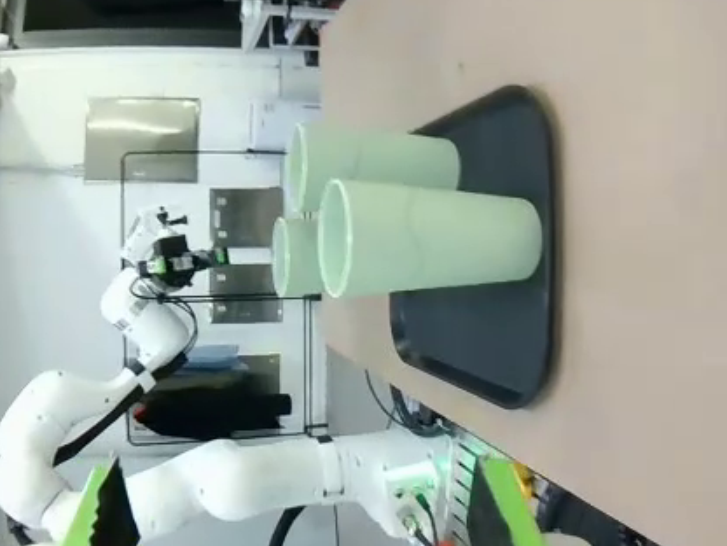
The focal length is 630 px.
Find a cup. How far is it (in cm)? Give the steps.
Location: (390, 238)
Endpoints: (429, 189), (429, 287)
Size in the image = 287 - 189 = 98 px
Real size ≈ 7.1 cm
Depth = focal length × real size / size in the image = 630 × 7.1 / 98 = 45.6 cm
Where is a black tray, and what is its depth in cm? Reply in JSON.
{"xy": [483, 338], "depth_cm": 56.0}
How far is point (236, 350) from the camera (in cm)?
434.8
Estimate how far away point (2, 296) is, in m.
4.130
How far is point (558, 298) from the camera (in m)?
0.445
